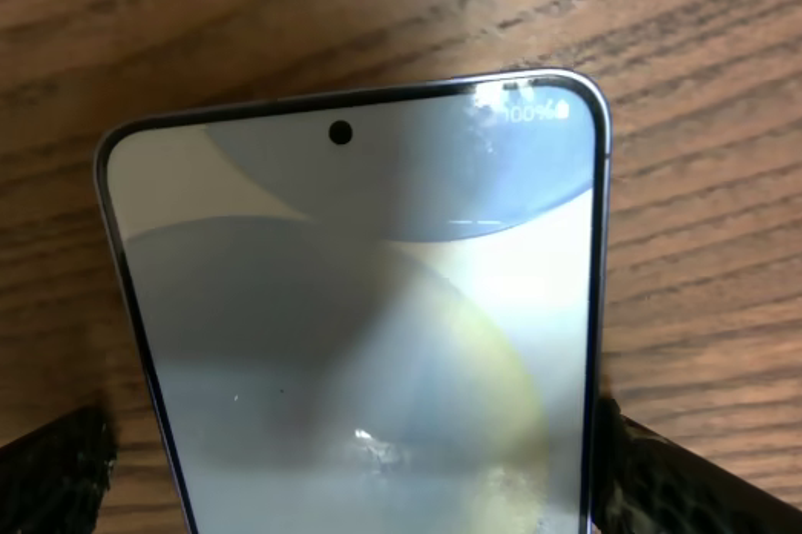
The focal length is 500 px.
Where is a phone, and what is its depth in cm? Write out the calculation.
Pixel: (358, 232)
Endpoints: (126, 301), (601, 301)
Span in the image = 601 - 126 = 475 px
Real span: about 8.3 cm
Depth = focal length * real span / span in the image = 500 * 8.3 / 475 = 8.7 cm
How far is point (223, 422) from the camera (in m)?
0.094
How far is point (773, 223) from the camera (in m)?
0.083
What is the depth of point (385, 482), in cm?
9.7
